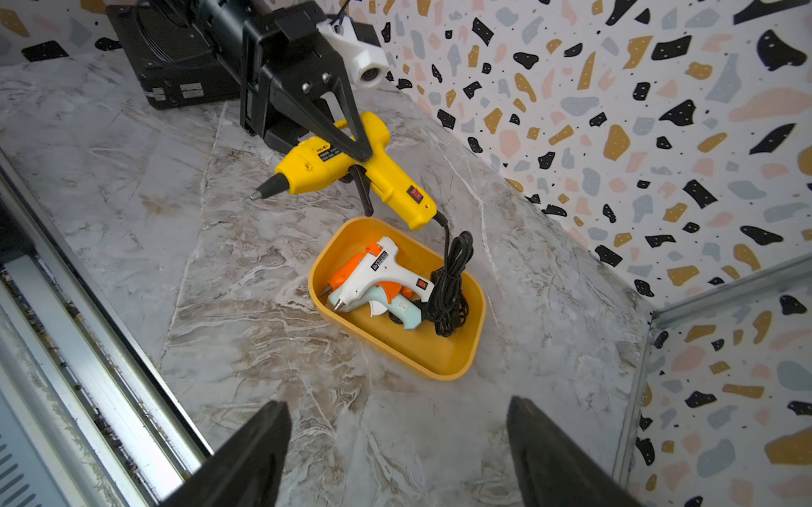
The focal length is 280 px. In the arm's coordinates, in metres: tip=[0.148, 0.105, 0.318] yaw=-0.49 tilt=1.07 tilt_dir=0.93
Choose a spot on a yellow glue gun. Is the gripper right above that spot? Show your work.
Yellow glue gun: at (324, 169)
Spot straight below the gripper: (335, 441)
Offset right in the image ≈ -0.047 m
Offset up in the image ≈ 0.163 m
Image right, in the arm's axes = (cos(yaw), sin(yaw)) = (cos(-0.49), sin(-0.49)) = (0.882, -0.471)
Image up, in the arm's axes = (-sin(yaw), cos(yaw)) = (0.471, 0.882)
Move = offset right * image right + offset up * image up = -0.047 * (0.882, -0.471) + 0.163 * (0.471, 0.882) = (0.035, 0.166) m
Target = tip + move = (0.148, 0.105) + (0.035, 0.166) = (0.183, 0.271) m
Distance to move = sqrt(0.035^2 + 0.166^2) = 0.170 m
Lined up (within 0.02 m)? 0.170 >= 0.02, so no
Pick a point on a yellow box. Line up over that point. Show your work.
Yellow box: at (421, 346)
Spot straight below the gripper: (335, 441)
Offset right in the image ≈ 0.112 m
Offset up in the image ≈ 0.115 m
Image right, in the arm's axes = (cos(yaw), sin(yaw)) = (cos(-0.49), sin(-0.49)) = (0.882, -0.471)
Image up, in the arm's axes = (-sin(yaw), cos(yaw)) = (0.471, 0.882)
Move = offset right * image right + offset up * image up = 0.112 * (0.882, -0.471) + 0.115 * (0.471, 0.882) = (0.153, 0.049) m
Target = tip + move = (0.148, 0.105) + (0.153, 0.049) = (0.301, 0.154) m
Distance to move = sqrt(0.153^2 + 0.049^2) = 0.161 m
Lined up already (within 0.02 m)? 0.161 >= 0.02, so no
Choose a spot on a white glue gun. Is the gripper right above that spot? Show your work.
White glue gun: at (381, 271)
Spot straight below the gripper: (335, 441)
Offset right in the image ≈ 0.033 m
Offset up in the image ≈ 0.181 m
Image right, in the arm's axes = (cos(yaw), sin(yaw)) = (cos(-0.49), sin(-0.49)) = (0.882, -0.471)
Image up, in the arm's axes = (-sin(yaw), cos(yaw)) = (0.471, 0.882)
Move = offset right * image right + offset up * image up = 0.033 * (0.882, -0.471) + 0.181 * (0.471, 0.882) = (0.114, 0.144) m
Target = tip + move = (0.148, 0.105) + (0.114, 0.144) = (0.262, 0.249) m
Distance to move = sqrt(0.114^2 + 0.144^2) = 0.184 m
Lined up (within 0.02 m)? 0.184 >= 0.02, so no
